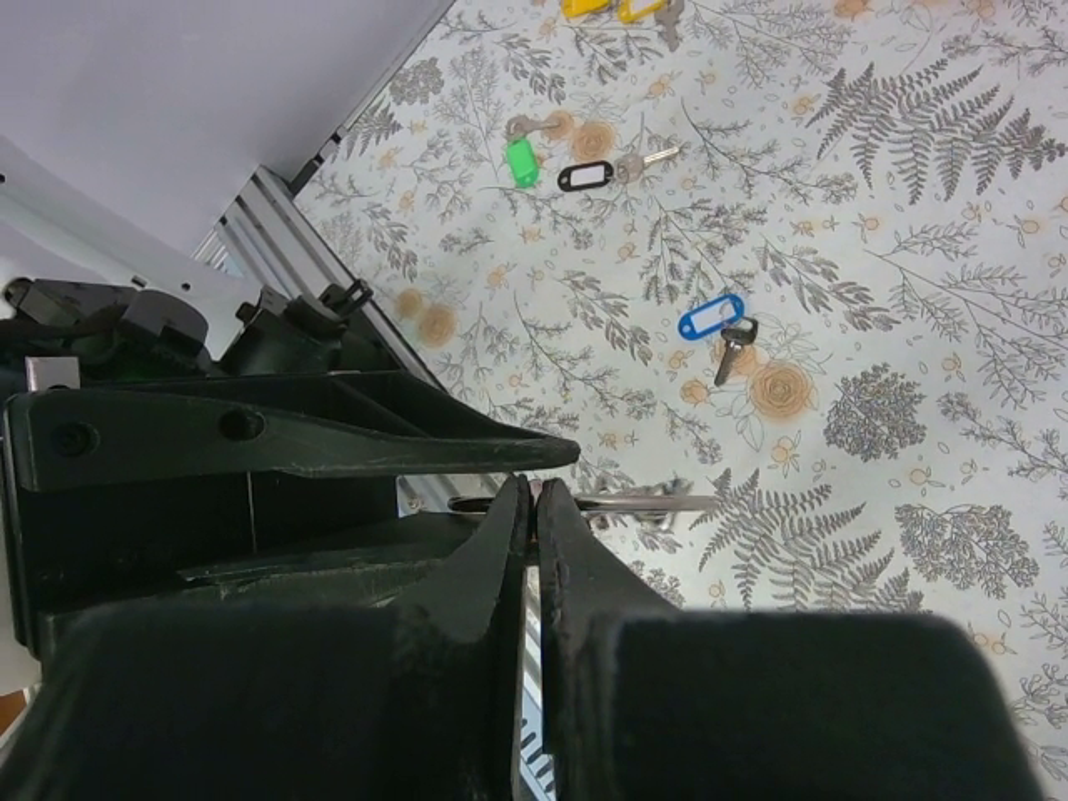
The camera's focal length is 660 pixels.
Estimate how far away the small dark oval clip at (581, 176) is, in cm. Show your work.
Real span ≈ 4.8 cm
Endpoints: (557, 180), (613, 172)
Span in pixels = √((613 - 557)² + (180 - 172)²) = 57 px
Depth = focal length · real span / span in pixels = 660 · 4.8 / 57 = 55.6 cm
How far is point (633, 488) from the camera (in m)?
0.47
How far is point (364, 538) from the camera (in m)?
0.17
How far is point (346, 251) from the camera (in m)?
0.64
